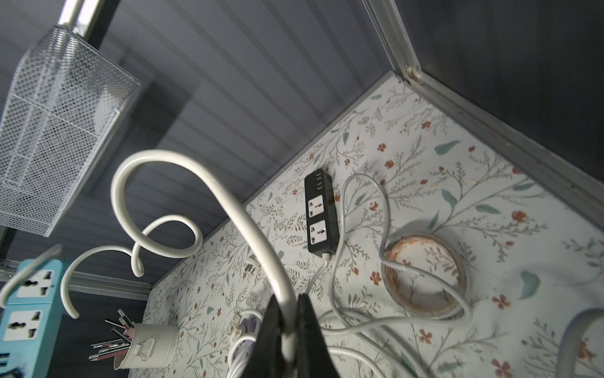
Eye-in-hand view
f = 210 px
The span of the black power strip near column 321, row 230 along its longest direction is 15.7 cm.
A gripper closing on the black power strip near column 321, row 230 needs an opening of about 5.6 cm.
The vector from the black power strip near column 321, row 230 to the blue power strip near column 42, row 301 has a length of 41.4 cm.
